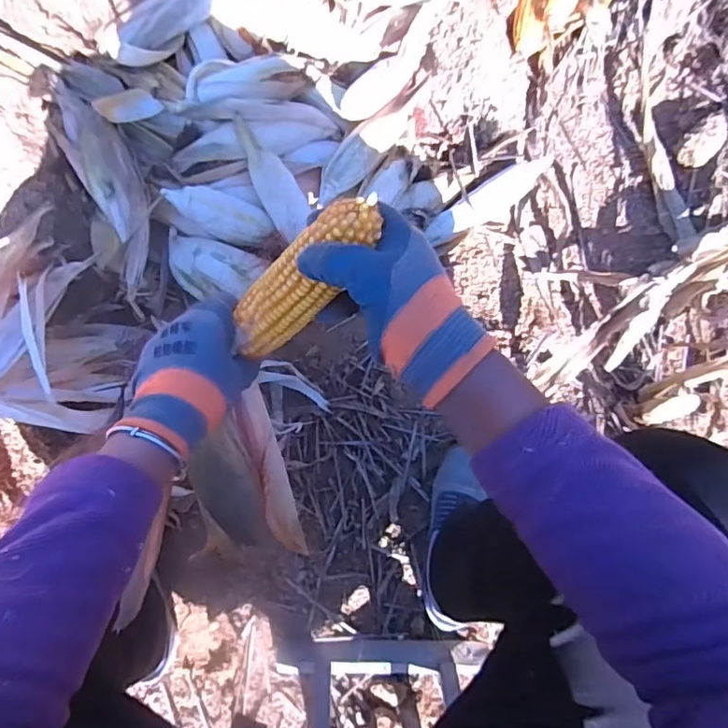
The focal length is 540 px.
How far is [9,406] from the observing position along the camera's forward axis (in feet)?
1.95

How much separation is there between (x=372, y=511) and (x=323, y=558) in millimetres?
92

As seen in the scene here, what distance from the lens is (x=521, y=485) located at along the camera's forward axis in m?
0.32

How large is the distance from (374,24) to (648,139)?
1.501ft

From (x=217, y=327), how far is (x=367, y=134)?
49.1 centimetres

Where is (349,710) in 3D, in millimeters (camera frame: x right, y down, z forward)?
(-22, 444, 714)

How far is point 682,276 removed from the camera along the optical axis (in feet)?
2.44

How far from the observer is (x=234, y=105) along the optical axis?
29.52 inches

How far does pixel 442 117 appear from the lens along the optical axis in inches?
33.63

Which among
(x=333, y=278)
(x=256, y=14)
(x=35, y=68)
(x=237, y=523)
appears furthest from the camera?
(x=256, y=14)

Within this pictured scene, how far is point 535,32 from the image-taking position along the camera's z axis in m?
0.86

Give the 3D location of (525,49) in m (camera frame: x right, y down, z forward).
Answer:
(0.256, -0.505, 0.874)

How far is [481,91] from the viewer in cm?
83.6

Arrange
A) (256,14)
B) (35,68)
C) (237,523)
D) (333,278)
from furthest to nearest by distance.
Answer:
(256,14)
(35,68)
(237,523)
(333,278)

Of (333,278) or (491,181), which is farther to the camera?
(491,181)

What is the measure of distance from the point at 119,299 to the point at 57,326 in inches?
3.64

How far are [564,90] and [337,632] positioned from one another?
888 millimetres

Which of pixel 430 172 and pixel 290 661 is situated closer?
pixel 290 661

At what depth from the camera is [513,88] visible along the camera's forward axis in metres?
0.87

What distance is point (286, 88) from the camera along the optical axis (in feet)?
2.56

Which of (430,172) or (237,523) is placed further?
(430,172)

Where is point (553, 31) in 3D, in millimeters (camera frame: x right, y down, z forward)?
(298, -529, 867)

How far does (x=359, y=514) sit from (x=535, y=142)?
2.032ft
